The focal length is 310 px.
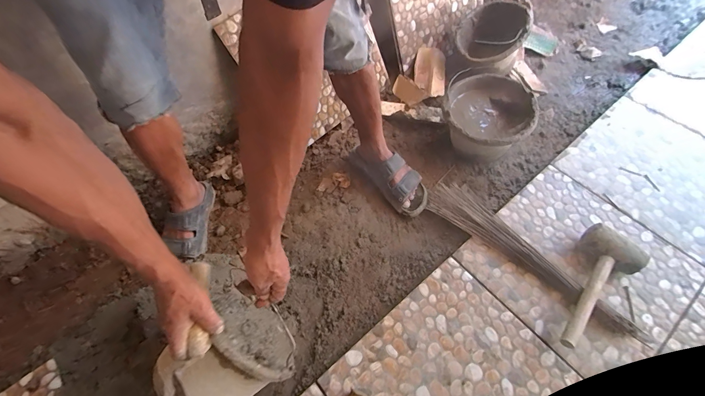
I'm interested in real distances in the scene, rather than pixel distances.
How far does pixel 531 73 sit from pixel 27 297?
5.194 feet

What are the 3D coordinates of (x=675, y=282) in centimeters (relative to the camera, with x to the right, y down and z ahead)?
(71.7, 18.8, 69.9)

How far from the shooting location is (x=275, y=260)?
424 mm

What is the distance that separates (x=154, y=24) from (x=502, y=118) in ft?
2.619

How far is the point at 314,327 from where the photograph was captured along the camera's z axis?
2.322 ft

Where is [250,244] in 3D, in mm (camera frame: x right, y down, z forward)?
(-134, 61, 412)

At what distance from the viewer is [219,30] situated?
0.740 metres

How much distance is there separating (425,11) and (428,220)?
68.8cm

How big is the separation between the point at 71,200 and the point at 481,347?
2.329 feet

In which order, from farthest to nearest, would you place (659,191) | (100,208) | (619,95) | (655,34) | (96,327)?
(655,34) → (619,95) → (659,191) → (96,327) → (100,208)

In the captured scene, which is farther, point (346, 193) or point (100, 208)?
point (346, 193)

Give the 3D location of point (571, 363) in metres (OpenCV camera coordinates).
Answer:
(0.438, 0.331, 0.630)

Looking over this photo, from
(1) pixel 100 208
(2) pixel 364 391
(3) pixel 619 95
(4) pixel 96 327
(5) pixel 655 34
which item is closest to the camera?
(1) pixel 100 208

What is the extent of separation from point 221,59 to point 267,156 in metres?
0.610

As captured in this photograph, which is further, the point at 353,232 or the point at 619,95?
the point at 619,95

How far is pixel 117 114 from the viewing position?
0.529m

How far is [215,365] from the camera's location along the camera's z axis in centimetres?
49.5

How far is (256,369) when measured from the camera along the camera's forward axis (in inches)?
19.47

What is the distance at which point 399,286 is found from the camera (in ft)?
2.462

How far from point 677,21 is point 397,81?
1176 mm

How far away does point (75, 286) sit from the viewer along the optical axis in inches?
30.80

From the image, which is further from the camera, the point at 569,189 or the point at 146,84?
the point at 569,189

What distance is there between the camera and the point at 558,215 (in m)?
0.789
